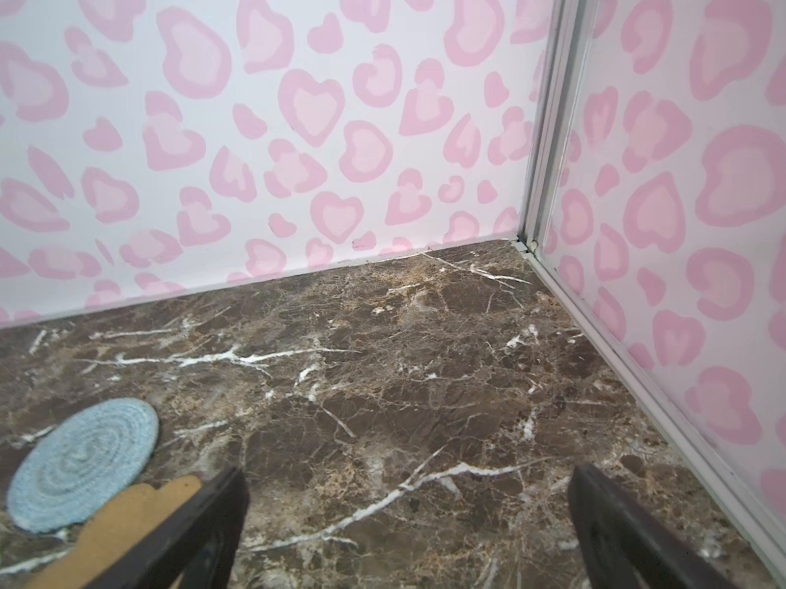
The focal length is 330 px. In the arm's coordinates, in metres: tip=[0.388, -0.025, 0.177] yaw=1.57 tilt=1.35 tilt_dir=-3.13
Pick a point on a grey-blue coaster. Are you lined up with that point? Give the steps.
Grey-blue coaster: pixel (86, 461)
Where the gripper would land, going straight down: below the picture
Error right in the picture ≈ -0.285 m
Error up in the picture ≈ 0.097 m
Picture right, in the arm's axes = (cos(yaw), sin(yaw)) = (cos(1.57), sin(1.57)) = (0.001, 1.000)
Picture up, in the arm's axes = (-sin(yaw), cos(yaw)) = (-1.000, 0.001)
Move = error right × picture right + error up × picture up = -0.285 × (0.001, 1.000) + 0.097 × (-1.000, 0.001) = (-0.097, -0.285) m
Goal = tip + move = (0.388, -0.025) + (-0.097, -0.285) = (0.291, -0.310) m
Length of the move = √((-0.097)² + (-0.285)²) = 0.301 m
Lined up (within 0.02 m)? 0.301 ≥ 0.02, so no
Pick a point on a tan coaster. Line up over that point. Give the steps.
Tan coaster: pixel (142, 506)
Where the gripper would land, going straight down: below the picture
Error right in the picture ≈ -0.215 m
Error up in the picture ≈ 0.062 m
Picture right, in the arm's axes = (cos(yaw), sin(yaw)) = (cos(1.57), sin(1.57)) = (0.001, 1.000)
Picture up, in the arm's axes = (-sin(yaw), cos(yaw)) = (-1.000, 0.001)
Move = error right × picture right + error up × picture up = -0.215 × (0.001, 1.000) + 0.062 × (-1.000, 0.001) = (-0.062, -0.215) m
Goal = tip + move = (0.388, -0.025) + (-0.062, -0.215) = (0.326, -0.240) m
Length of the move = √((-0.062)² + (-0.215)²) = 0.224 m
Already lined up (within 0.02 m)? 0.224 ≥ 0.02, so no
